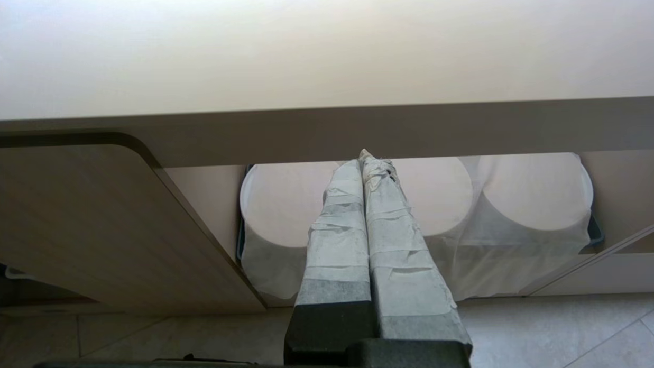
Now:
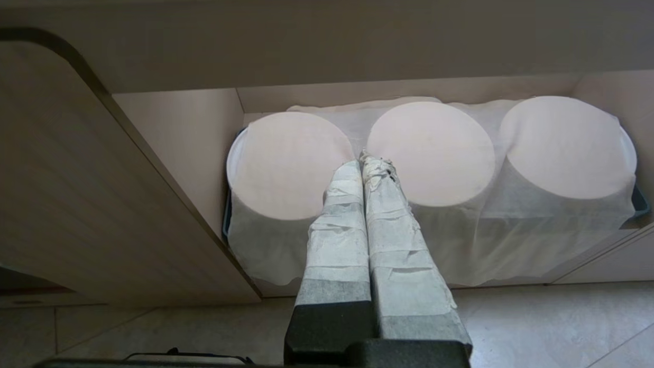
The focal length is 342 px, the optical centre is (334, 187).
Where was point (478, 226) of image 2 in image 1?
[457, 251]
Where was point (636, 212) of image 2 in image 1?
[591, 240]
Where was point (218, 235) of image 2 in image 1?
[232, 258]
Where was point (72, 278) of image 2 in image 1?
[102, 293]
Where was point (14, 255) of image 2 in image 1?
[59, 276]
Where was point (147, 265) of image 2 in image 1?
[170, 283]
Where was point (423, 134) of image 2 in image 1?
[411, 169]
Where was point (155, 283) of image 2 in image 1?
[174, 297]
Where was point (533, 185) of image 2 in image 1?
[504, 217]
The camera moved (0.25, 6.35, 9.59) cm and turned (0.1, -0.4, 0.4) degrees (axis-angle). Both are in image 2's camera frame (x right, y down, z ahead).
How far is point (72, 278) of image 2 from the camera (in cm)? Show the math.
Same point in image 1: (102, 293)
Lens distortion: small
With the camera's turn undone = (102, 293) rotated by (-0.1, 0.4, -0.4) degrees = (106, 295)
Shift in x = 106 - 72 = 34 px
Pixels from centre = 106 - 334 = -228 px
Depth = (focal length * move right - pixels from centre * move ahead) / shift = (342 * 0.25 - (-228) * 9.59) / 34 = (85.5 - (-2186.52)) / 34 = 2272.02 / 34 = 66.8 cm
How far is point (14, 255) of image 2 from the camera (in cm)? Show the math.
Same point in image 1: (59, 276)
Lens distortion: small
With the camera's turn undone = (59, 276) rotated by (-0.1, 0.4, -0.4) degrees = (63, 278)
Shift in x = 63 - 14 = 49 px
Pixels from centre = 63 - 334 = -271 px
Depth = (focal length * move right - pixels from centre * move ahead) / shift = (342 * 0.25 - (-271) * 9.59) / 49 = (85.5 - (-2598.89)) / 49 = 2684.39 / 49 = 54.8 cm
